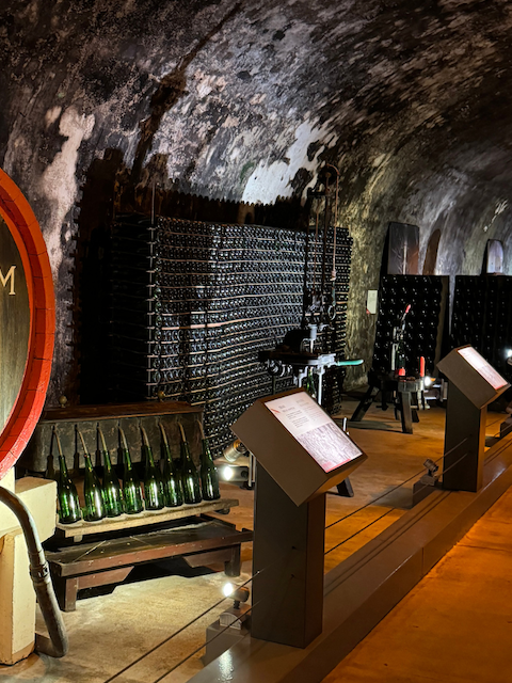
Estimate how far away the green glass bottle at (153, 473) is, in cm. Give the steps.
Edge pixels: (143, 427), (151, 510)
Real span ≈ 36.4 cm
Span in the image = √((151 − 143)² + (510 − 427)²) = 83 px
Focal length ≈ 900 px
Depth = focal length × real span ÷ span in the image = 900 × 36.4 ÷ 83 = 394.7 cm
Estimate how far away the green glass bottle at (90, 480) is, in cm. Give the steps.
Edge pixels: (80, 431), (85, 520)
Real span ≈ 36.8 cm
Span in the image = √((85 − 80)² + (520 − 431)²) = 89 px
Depth = focal length × real span ÷ span in the image = 900 × 36.8 ÷ 89 = 372.1 cm
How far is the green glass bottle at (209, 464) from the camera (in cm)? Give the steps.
Edge pixels: (201, 427), (209, 500)
Real span ≈ 33.4 cm
Span in the image = √((209 − 201)² + (500 − 427)²) = 73 px
Depth = focal length × real span ÷ span in the image = 900 × 33.4 ÷ 73 = 411.8 cm
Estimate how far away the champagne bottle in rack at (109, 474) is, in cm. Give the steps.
Edge pixels: (97, 425), (111, 517)
Real span ≈ 39.6 cm
Span in the image = √((111 − 97)² + (517 − 425)²) = 93 px
Depth = focal length × real span ÷ span in the image = 900 × 39.6 ÷ 93 = 383.2 cm
